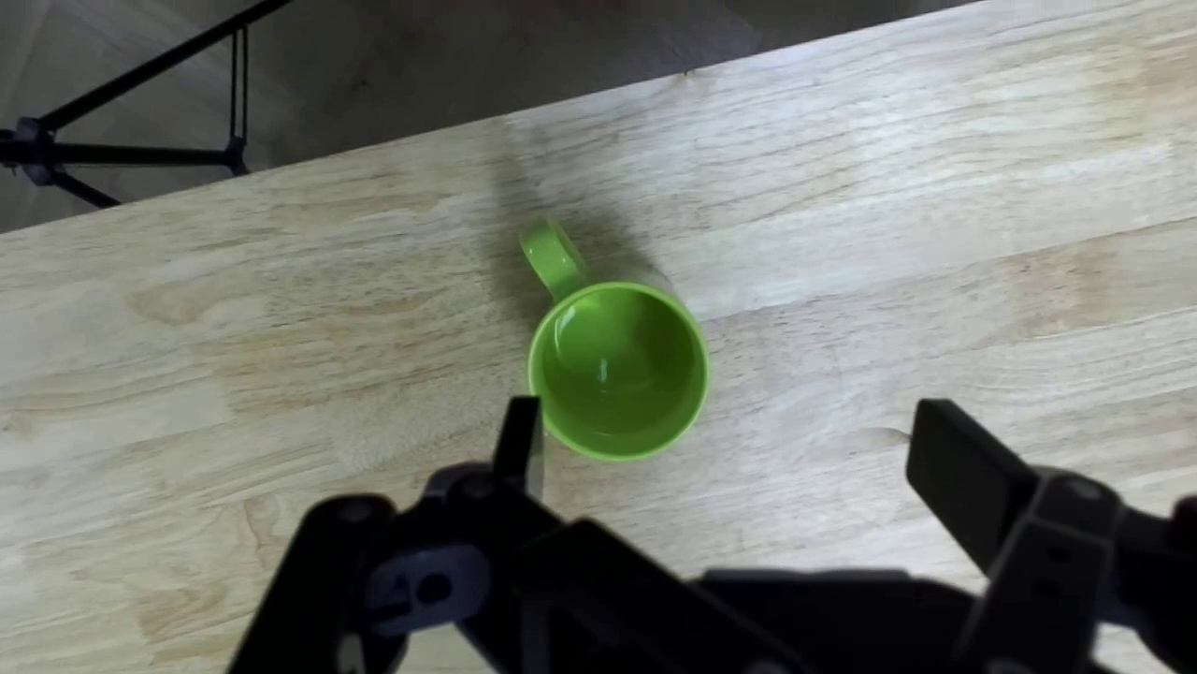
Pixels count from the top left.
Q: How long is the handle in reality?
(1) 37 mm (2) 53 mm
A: (1)
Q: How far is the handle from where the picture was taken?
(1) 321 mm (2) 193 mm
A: (1)
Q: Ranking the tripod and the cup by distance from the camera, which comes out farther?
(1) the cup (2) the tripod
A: (2)
